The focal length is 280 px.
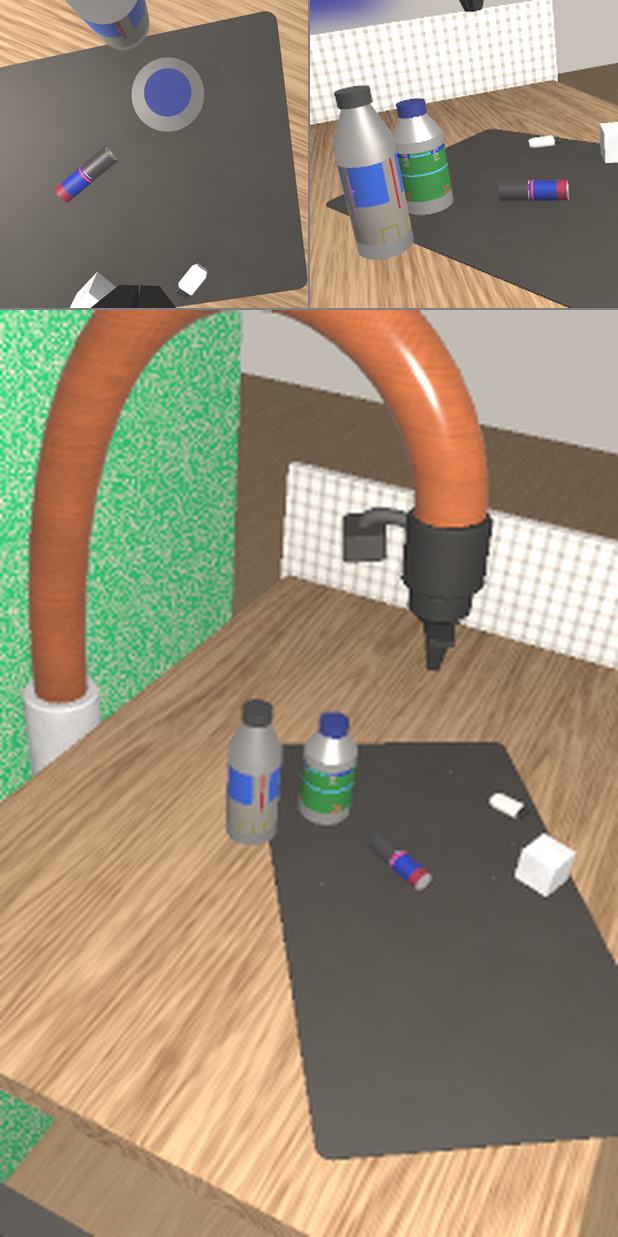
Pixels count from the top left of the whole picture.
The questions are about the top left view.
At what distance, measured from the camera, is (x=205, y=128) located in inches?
11.50

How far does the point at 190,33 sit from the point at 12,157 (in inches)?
9.04

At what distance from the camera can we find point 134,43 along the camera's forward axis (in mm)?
269

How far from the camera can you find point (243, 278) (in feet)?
1.042

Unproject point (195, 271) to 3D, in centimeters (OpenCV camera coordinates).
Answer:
(4.6, 13.0, 30.8)

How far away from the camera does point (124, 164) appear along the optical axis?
0.303 m

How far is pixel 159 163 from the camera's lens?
0.301 m

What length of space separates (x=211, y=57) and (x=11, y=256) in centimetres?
31.6

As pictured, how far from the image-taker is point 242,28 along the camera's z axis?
0.274 metres

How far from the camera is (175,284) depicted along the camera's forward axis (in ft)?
1.060

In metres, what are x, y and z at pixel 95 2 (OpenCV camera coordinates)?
(-0.035, -0.092, 0.169)

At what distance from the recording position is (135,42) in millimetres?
268

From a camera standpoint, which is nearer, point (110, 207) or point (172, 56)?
point (172, 56)

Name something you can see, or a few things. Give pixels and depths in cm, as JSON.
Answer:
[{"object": "battery", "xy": [86, 174], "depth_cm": 28.5}, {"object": "plug", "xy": [191, 281], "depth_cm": 31.0}, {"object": "bottle", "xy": [167, 94], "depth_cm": 17.6}, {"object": "cube", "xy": [92, 292], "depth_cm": 29.2}]

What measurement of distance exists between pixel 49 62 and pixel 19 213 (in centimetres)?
17.0

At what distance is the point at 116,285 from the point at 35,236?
0.110 m

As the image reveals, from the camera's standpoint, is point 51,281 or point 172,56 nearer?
point 172,56
